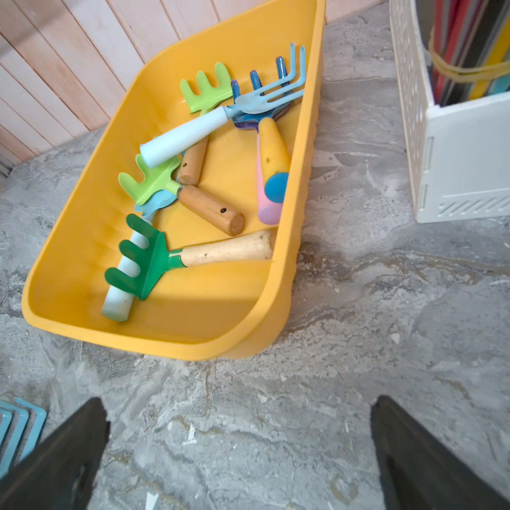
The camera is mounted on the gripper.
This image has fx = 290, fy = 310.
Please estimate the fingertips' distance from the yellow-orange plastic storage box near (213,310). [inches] Roughly 6.0 inches
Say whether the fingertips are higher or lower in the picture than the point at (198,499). Higher
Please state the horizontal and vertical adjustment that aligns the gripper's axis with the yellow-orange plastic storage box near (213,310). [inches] 1.0 inches to the left, 2.5 inches down
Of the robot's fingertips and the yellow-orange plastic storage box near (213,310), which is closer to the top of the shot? The yellow-orange plastic storage box near (213,310)
